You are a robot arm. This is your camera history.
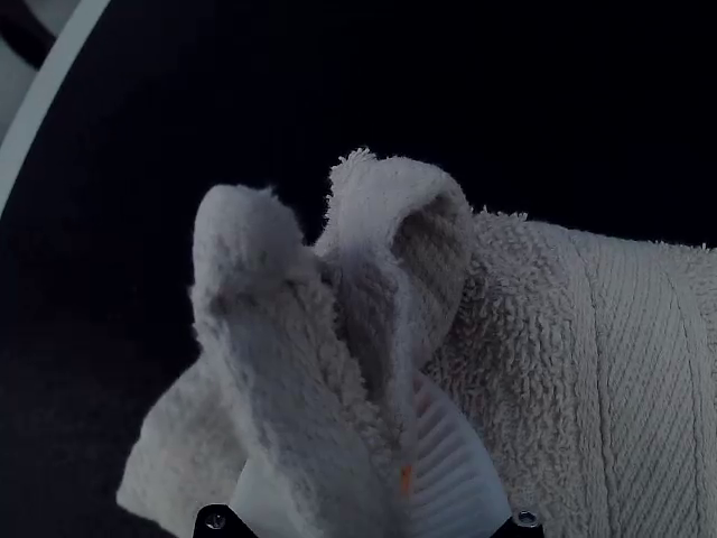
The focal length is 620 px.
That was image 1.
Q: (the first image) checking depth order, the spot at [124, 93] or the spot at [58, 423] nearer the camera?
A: spot at [58, 423]
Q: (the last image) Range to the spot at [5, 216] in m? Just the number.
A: 0.524
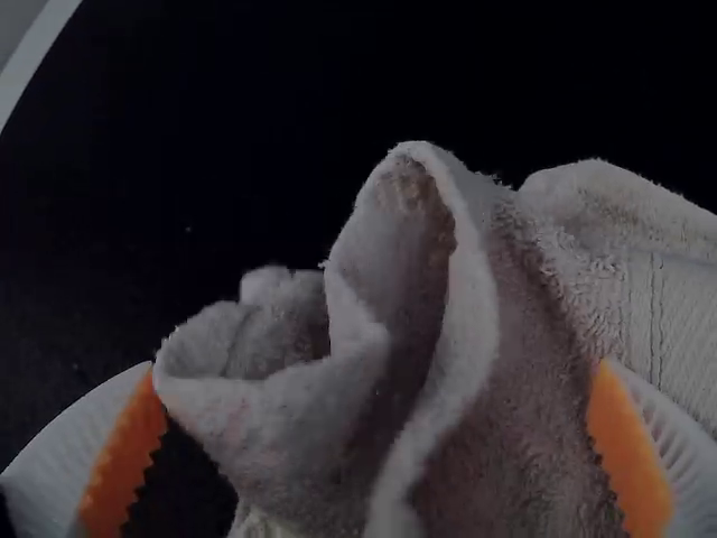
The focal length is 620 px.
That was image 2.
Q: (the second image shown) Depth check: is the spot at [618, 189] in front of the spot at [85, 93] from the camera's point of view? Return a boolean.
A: True
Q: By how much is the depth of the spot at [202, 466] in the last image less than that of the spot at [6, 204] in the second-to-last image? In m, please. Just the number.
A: 0.345
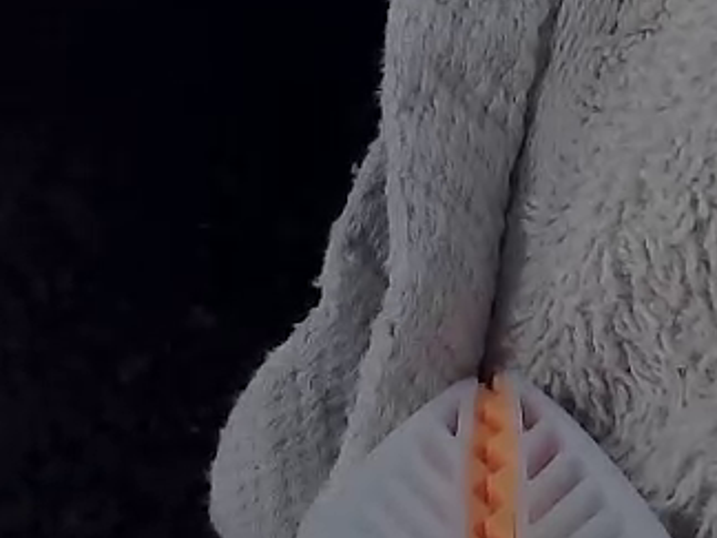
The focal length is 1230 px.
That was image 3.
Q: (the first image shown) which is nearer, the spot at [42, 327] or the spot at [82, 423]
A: spot at [82, 423]
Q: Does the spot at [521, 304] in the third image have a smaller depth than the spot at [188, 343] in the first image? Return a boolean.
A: True
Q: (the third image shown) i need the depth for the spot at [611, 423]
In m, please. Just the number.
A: 0.131
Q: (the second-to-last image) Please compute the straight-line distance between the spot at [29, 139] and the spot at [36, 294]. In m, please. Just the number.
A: 0.156
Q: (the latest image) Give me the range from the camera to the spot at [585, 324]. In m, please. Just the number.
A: 0.130
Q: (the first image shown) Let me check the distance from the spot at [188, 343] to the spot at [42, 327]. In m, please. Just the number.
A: 0.176
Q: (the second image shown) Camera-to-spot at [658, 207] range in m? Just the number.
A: 0.149
